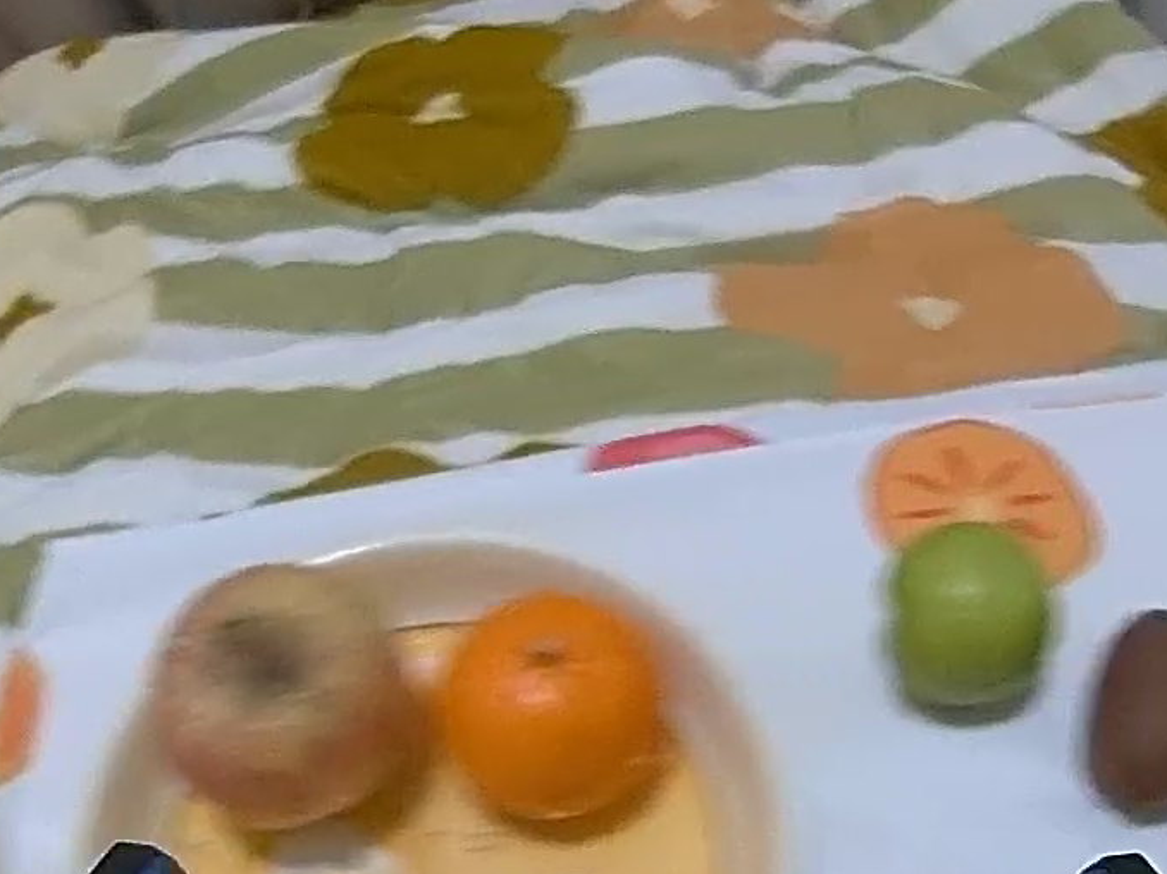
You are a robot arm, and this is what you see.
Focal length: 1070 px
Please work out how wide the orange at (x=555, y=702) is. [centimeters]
6.0 cm.
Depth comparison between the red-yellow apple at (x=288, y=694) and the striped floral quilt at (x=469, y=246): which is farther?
The striped floral quilt.
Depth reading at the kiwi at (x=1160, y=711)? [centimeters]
27.0 cm.
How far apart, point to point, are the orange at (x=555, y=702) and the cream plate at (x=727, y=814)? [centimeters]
5.9 cm.
